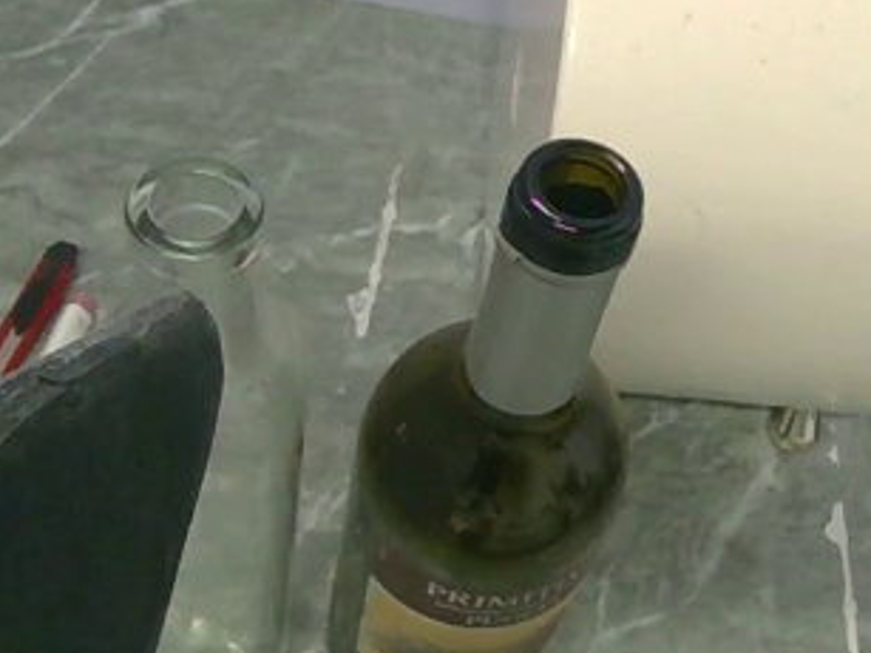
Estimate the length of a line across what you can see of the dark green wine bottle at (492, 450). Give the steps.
True span ~ 6.9 cm
Opposite edges: (369, 401), (614, 499)
Span in pixels = sqrt((614 - 369)**2 + (499 - 401)**2) = 264 px
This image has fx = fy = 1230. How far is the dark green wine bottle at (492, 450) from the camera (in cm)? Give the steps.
Depth = focal length * true span / span in pixels = 1230 * 6.9 / 264 = 32.1 cm
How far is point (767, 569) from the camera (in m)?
0.527
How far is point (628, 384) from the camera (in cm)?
47.5
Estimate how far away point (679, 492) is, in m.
0.541
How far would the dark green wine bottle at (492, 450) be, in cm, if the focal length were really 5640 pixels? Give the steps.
Depth = focal length * true span / span in pixels = 5640 * 6.9 / 264 = 147.4 cm
